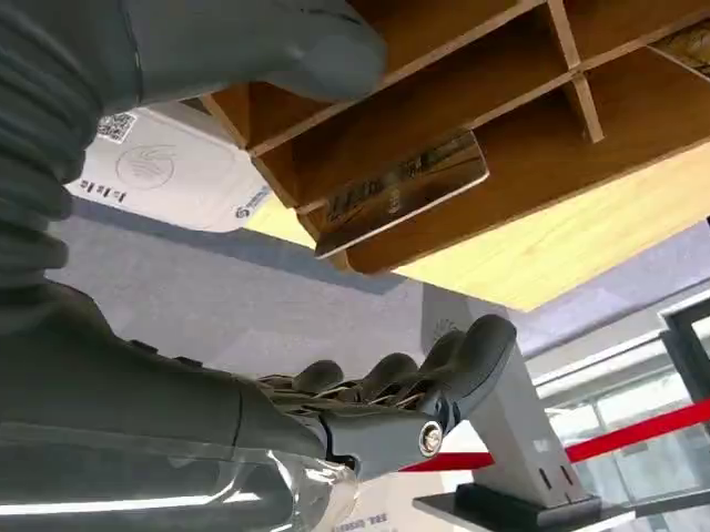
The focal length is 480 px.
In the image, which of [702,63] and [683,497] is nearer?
[702,63]

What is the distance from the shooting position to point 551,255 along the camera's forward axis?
48.4cm

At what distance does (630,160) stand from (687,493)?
310.4 cm

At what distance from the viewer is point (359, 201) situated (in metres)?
0.157

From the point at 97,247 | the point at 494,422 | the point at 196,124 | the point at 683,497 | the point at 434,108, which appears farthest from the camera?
the point at 683,497

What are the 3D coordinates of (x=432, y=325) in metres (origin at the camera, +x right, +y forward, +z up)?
(0.213, 1.303, -0.162)

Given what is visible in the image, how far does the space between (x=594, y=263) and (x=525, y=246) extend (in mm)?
116

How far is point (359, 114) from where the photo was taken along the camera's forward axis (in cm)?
17.9

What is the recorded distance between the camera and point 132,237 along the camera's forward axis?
4.995ft

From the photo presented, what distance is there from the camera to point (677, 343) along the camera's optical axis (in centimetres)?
259.1

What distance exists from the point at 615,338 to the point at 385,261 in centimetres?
282.8

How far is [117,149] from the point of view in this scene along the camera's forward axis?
9.88 inches

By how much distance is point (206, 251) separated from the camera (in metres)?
1.622

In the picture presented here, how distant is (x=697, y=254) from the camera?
6.724ft

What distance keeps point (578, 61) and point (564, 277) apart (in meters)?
0.442

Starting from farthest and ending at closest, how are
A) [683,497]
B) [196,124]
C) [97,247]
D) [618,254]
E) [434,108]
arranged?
[683,497]
[97,247]
[618,254]
[196,124]
[434,108]

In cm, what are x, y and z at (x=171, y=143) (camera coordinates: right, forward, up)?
(-9.3, 25.3, 6.3)

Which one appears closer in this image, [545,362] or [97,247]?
[97,247]

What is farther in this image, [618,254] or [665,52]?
[618,254]

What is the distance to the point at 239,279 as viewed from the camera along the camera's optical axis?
1.787m

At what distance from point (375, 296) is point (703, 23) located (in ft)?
6.226

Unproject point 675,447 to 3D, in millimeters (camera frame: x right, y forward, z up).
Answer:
(1803, 2551, -1023)

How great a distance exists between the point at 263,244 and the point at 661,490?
2583 mm
